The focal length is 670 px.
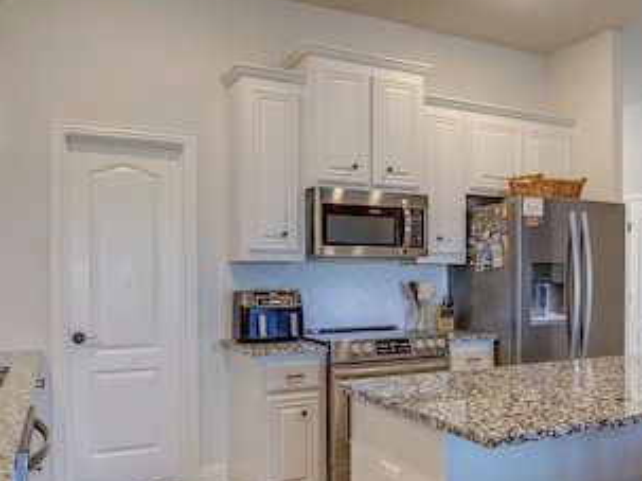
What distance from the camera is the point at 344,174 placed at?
13.2 ft

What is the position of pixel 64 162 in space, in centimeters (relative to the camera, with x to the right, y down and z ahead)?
(-138, -43, 390)

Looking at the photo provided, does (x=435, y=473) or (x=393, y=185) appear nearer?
(x=435, y=473)

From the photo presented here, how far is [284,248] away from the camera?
3.96m

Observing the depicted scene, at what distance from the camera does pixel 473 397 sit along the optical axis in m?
2.09

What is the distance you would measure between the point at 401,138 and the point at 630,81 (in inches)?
112

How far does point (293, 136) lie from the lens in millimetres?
3955

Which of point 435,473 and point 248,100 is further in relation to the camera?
point 248,100

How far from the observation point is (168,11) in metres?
4.13

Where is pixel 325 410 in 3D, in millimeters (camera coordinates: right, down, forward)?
(38, 938, 3714)

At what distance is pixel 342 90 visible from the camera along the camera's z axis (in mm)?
4018

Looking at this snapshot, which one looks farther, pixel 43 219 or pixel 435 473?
pixel 43 219

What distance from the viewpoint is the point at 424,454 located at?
194 cm

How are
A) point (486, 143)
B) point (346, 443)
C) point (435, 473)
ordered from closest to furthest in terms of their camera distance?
1. point (435, 473)
2. point (346, 443)
3. point (486, 143)

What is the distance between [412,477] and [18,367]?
2.00 meters

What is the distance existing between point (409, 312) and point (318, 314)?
67 cm

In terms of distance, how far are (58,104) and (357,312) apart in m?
2.14

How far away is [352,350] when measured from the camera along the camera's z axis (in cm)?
371

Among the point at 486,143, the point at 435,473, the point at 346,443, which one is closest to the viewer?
the point at 435,473

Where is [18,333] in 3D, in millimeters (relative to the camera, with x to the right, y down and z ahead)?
(-1583, 499, 3784)

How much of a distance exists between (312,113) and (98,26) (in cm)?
129

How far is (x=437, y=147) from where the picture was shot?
4386mm

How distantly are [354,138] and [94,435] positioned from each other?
7.40 feet
